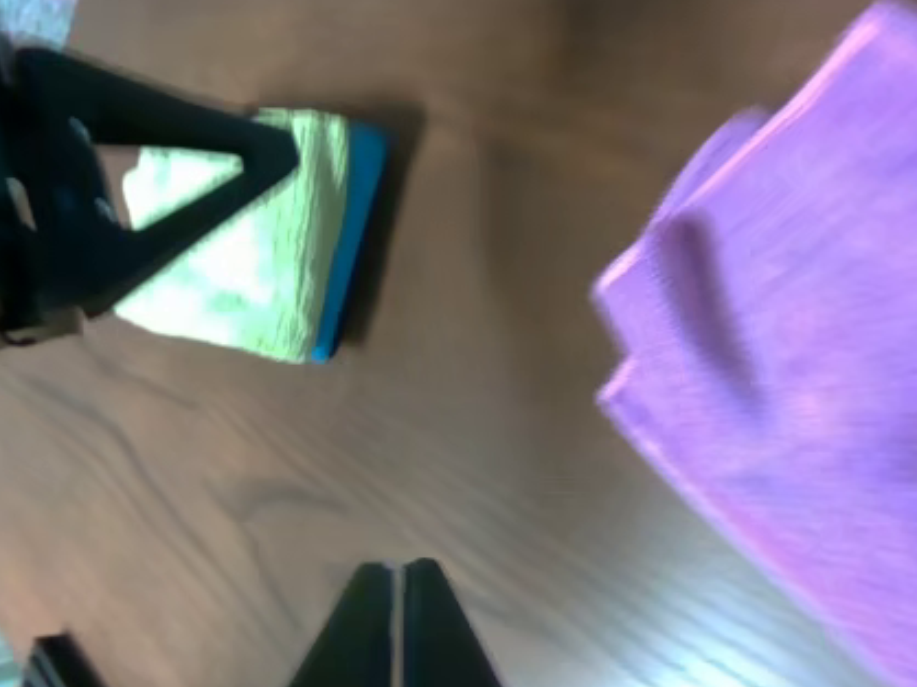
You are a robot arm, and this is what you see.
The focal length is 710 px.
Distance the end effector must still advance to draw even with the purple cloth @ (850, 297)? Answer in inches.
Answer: 4.5 in.
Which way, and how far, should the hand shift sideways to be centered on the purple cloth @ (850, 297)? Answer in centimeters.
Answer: Right 12.6 cm.
